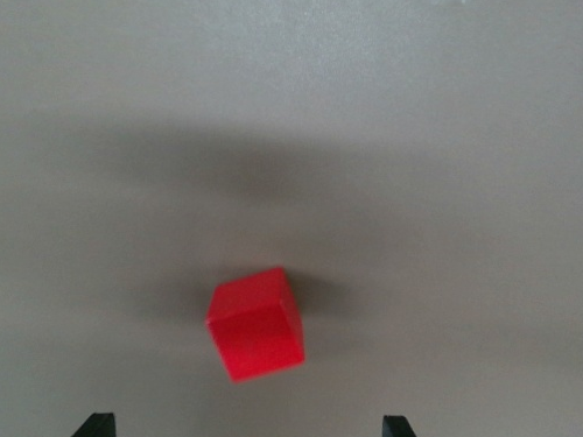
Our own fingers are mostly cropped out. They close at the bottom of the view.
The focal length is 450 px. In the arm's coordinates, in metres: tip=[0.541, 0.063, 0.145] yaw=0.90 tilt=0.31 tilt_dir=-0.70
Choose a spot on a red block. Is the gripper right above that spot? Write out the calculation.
Red block: pixel (253, 319)
Where the gripper would land: (264, 257)
Gap right in the picture ≈ -0.005 m
Gap up in the picture ≈ -0.019 m
Picture right, in the arm's axes = (cos(yaw), sin(yaw)) = (cos(0.90), sin(0.90)) = (0.622, 0.783)
Picture up, in the arm's axes = (-sin(yaw), cos(yaw)) = (-0.783, 0.622)
Move = gap right × picture right + gap up × picture up = -0.005 × (0.622, 0.783) + (-0.019) × (-0.783, 0.622) = (0.012, -0.016) m
Goal = tip + move = (0.541, 0.063) + (0.012, -0.016) = (0.553, 0.047) m
Distance to move = √(0.012² + (-0.016)²) = 0.02000 m
Lined up (within 0.02 m)? 0.02000 ≥ 0.02, so no
